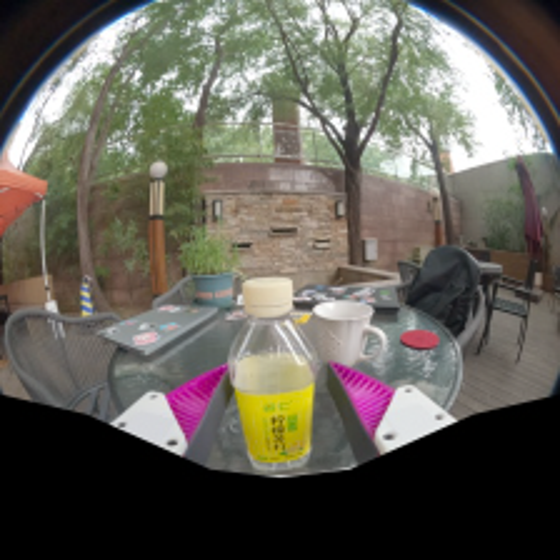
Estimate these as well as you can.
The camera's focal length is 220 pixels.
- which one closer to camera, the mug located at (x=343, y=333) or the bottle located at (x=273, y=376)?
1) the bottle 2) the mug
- 1
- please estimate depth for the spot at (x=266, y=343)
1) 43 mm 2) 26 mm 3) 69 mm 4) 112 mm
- 4
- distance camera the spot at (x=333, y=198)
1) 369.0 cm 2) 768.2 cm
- 1
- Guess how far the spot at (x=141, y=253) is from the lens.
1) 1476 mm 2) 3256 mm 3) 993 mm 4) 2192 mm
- 4
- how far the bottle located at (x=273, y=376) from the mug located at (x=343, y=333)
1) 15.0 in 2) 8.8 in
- 2
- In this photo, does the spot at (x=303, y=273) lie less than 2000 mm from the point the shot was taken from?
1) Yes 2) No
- 2
